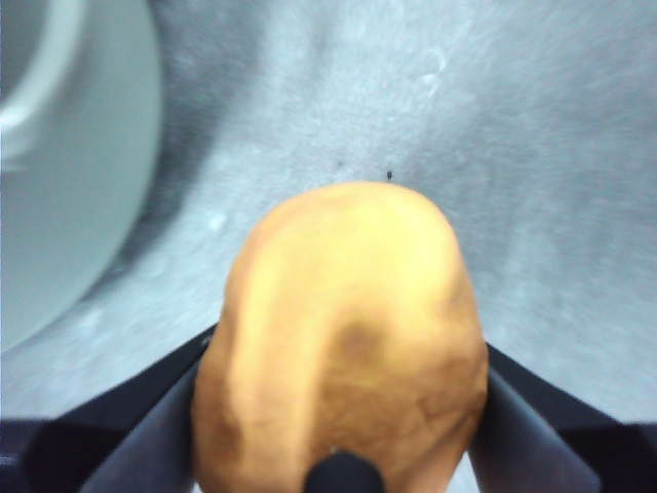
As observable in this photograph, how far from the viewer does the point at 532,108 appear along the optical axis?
213mm

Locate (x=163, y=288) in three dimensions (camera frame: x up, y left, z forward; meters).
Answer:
(-0.022, 0.087, 0.232)

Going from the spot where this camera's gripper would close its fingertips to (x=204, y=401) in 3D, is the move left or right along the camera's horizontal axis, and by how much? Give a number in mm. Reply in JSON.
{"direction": "left", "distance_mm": 26}

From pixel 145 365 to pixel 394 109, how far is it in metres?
0.18

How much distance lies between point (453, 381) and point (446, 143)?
15.5 cm

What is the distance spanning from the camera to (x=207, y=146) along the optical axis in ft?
0.77

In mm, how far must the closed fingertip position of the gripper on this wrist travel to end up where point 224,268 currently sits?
111

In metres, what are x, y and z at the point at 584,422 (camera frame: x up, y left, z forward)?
(-0.031, -0.044, 0.082)

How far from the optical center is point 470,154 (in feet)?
0.71

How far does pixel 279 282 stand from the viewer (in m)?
0.08

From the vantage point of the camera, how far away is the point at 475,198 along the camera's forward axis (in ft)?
0.70

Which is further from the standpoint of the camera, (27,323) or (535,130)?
(535,130)

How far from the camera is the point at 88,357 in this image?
9.28 inches

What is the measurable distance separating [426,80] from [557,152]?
0.07 metres

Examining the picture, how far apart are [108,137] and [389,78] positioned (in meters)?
0.13

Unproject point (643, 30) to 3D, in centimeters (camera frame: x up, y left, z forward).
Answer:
(9.7, -13.8, 20.8)

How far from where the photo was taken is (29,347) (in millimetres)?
240

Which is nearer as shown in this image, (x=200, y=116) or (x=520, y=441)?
(x=520, y=441)

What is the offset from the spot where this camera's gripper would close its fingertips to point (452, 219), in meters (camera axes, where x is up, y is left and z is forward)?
(0.038, -0.054, 0.082)

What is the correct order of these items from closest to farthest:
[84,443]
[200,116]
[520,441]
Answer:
[84,443], [520,441], [200,116]

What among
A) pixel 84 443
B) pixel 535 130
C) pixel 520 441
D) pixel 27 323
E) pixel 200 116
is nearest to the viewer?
pixel 84 443

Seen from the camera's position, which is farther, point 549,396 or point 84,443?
point 549,396

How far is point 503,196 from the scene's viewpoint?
21.3 centimetres

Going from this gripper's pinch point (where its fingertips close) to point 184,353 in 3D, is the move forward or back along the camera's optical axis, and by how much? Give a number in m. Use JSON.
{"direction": "back", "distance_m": 0.027}

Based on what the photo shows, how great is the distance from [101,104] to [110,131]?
0.039 feet

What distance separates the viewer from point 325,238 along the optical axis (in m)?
0.09

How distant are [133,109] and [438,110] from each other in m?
0.13
